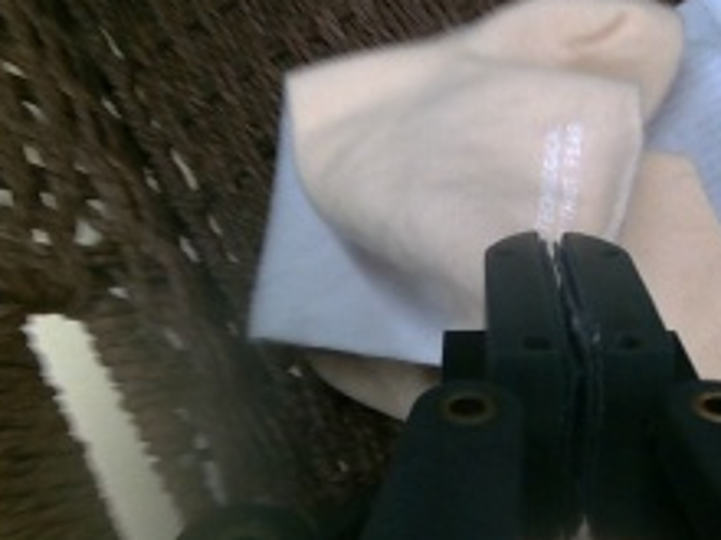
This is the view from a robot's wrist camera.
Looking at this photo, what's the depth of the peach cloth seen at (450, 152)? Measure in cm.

15.6 centimeters

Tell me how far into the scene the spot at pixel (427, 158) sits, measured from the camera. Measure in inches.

6.3 inches

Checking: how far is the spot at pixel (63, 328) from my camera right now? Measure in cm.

24.8 centimeters

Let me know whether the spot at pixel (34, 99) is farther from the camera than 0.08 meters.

yep

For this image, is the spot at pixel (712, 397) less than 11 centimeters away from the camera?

yep

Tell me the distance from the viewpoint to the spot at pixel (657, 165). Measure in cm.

14.8 centimeters

